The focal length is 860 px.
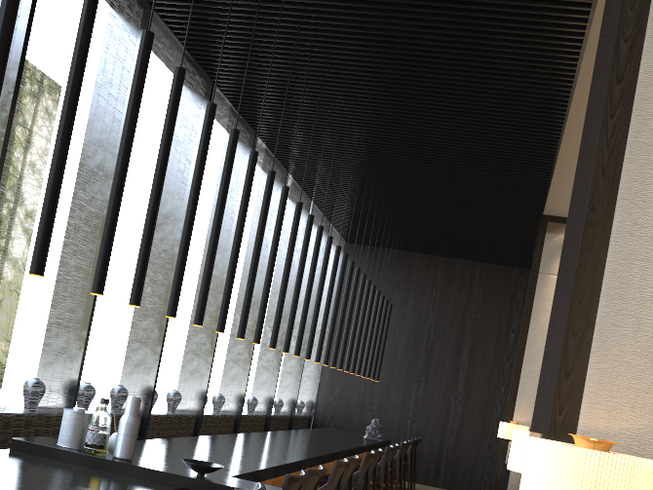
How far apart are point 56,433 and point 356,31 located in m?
3.69

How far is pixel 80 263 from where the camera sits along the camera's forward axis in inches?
256

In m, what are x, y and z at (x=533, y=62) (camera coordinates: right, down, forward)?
(1.50, -1.31, 6.51)

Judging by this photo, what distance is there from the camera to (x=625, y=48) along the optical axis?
10.1 ft

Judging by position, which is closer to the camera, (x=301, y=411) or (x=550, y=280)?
(x=550, y=280)

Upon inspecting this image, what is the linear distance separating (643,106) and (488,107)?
4580 mm

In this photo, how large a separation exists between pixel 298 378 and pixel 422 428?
253 centimetres

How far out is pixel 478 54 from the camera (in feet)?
21.4

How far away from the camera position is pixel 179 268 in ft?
16.2

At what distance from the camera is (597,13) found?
614cm

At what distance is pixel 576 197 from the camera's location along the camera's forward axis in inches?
148

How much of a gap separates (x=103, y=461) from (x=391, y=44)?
3.79m

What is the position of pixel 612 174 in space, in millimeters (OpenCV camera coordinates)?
(976, -235, 3027)

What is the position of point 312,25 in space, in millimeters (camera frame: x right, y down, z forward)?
(-108, -1594, 6558)

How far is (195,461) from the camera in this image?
462cm

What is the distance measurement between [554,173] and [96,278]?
709 centimetres

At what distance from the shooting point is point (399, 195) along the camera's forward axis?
1130 centimetres

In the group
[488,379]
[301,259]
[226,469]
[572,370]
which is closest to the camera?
[572,370]

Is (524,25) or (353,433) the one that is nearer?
(524,25)

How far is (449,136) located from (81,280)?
3901 mm

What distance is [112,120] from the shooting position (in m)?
6.68

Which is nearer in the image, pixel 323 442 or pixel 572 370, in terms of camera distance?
pixel 572 370

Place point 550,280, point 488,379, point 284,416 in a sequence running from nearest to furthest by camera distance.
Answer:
1. point 550,280
2. point 284,416
3. point 488,379
